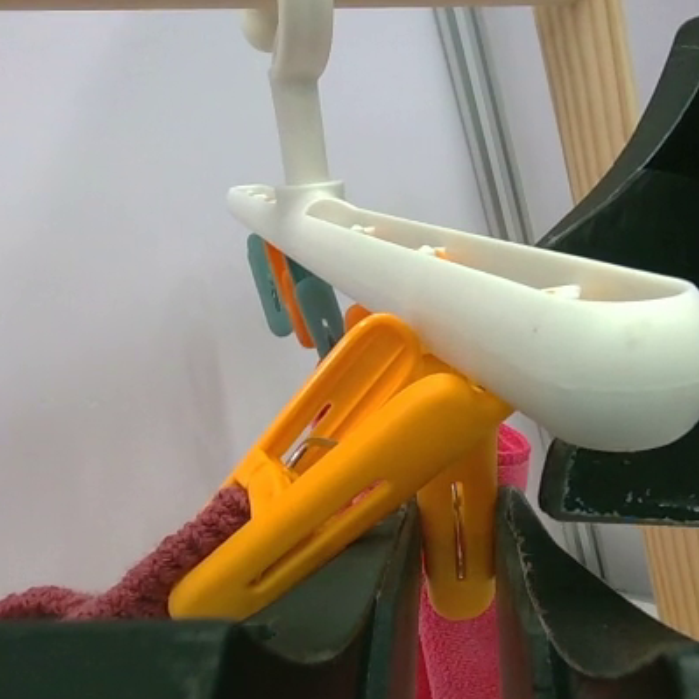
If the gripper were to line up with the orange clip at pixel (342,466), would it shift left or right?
left
